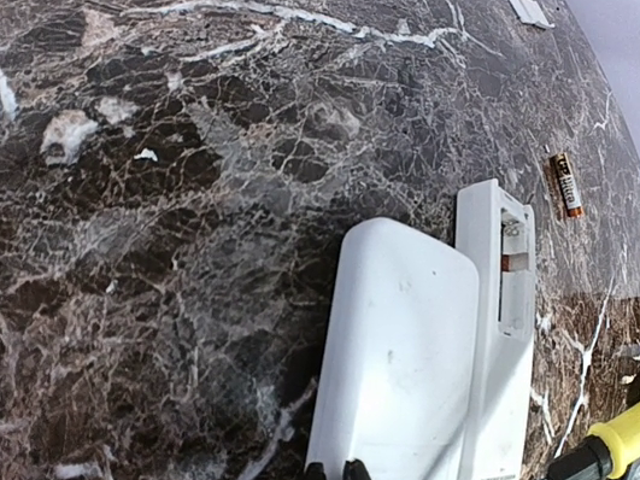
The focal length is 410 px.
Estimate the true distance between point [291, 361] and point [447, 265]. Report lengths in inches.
2.3 inches
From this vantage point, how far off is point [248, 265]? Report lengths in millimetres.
112 millimetres
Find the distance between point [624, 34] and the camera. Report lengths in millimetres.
421 millimetres
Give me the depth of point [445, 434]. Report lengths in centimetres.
11.3 centimetres
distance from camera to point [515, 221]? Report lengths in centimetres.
15.8 centimetres
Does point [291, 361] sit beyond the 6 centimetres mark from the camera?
Yes
